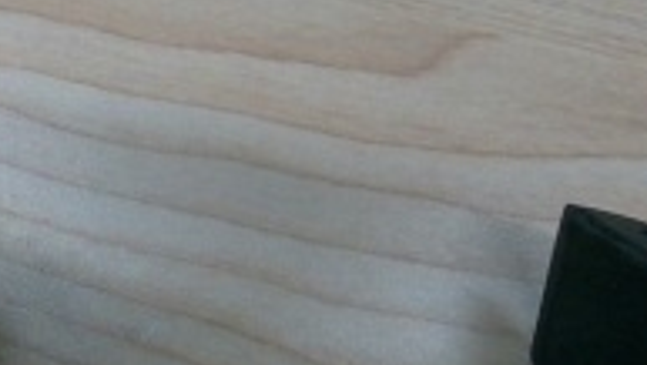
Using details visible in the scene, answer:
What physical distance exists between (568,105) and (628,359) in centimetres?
6.0

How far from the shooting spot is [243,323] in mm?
103

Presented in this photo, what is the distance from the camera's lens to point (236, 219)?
0.11 meters

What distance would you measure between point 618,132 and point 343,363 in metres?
0.06

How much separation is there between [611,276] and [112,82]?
7.9 cm

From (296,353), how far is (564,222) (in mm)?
38

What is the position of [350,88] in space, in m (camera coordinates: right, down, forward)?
(0.004, -0.016, 0.127)

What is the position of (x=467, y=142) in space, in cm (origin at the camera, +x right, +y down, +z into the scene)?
(2.2, -0.6, 12.5)

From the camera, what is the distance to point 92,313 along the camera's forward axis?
99mm

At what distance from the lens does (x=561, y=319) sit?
9.2 centimetres

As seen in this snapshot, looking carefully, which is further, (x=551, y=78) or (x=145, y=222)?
(x=551, y=78)

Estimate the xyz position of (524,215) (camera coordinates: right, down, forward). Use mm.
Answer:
(30, 5, 120)

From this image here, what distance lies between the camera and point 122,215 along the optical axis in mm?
107

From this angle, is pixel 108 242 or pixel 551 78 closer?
pixel 108 242

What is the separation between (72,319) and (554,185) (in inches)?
3.03

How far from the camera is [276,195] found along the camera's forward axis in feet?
0.37

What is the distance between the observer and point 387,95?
0.13 m

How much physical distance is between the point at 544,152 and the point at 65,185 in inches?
3.02

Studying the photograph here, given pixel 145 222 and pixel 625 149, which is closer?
pixel 145 222

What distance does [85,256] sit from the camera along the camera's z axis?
10.3cm

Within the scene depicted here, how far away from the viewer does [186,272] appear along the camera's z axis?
4.13 inches
